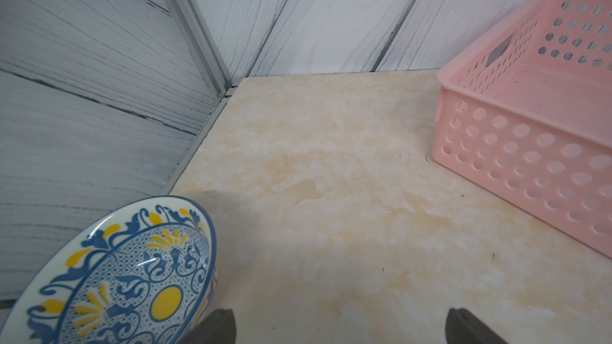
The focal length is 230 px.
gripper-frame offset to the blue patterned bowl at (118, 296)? left 160 millimeters, down 58 millimeters and forward 54 millimeters
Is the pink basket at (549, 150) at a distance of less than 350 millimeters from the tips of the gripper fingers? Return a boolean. true
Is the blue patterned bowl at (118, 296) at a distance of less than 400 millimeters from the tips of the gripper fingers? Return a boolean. true
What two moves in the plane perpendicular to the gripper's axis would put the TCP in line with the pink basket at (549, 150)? right 148 millimeters and up 37 millimeters
